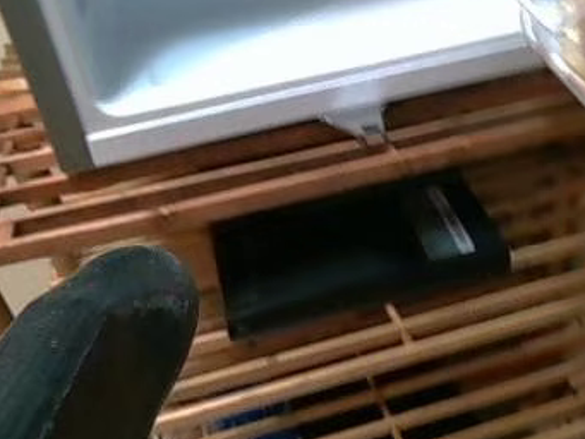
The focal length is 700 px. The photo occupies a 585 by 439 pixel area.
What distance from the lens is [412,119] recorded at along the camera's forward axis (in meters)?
0.47

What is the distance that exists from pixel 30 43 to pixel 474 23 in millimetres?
296

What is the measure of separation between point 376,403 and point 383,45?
1.382 ft

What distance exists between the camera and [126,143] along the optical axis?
1.503 ft

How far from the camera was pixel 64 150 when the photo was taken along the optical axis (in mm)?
456

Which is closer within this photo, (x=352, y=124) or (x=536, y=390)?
(x=352, y=124)

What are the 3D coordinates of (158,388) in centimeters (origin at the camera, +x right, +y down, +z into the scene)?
(-1.7, 2.2, 9.3)

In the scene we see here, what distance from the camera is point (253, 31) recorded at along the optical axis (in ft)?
1.79

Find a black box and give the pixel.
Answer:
[357, 244]

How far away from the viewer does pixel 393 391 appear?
74.3cm

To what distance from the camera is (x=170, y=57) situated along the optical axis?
52.6 cm

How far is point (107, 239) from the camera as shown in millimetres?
427

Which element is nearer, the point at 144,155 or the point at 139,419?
the point at 139,419

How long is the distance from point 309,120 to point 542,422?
18.98 inches

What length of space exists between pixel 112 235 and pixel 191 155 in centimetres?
8.1

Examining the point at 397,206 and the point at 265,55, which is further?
the point at 397,206

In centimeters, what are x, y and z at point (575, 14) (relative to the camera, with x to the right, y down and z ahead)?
(13.4, -9.7, 32.1)

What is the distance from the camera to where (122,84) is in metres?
0.49
